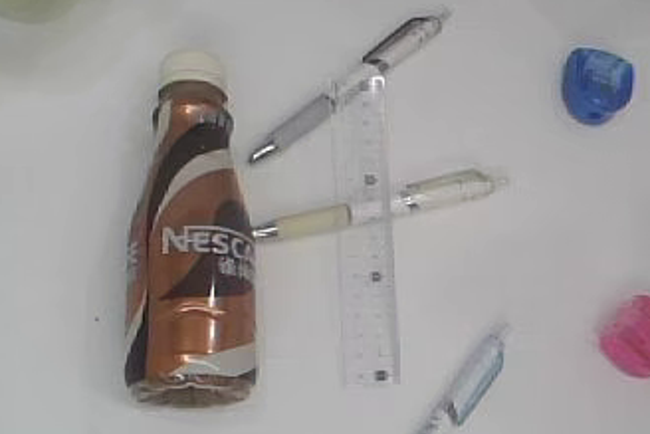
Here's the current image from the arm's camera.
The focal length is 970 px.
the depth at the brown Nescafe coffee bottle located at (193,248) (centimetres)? Around 41.3 cm.
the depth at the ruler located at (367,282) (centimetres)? Around 48.7 cm.
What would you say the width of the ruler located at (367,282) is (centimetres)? Around 2.4 cm.
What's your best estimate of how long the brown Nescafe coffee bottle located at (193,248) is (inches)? Around 6.5 in.
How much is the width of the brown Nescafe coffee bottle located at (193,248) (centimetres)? Around 5.2 cm.
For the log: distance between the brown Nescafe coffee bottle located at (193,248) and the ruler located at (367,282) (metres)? Around 0.107 m.
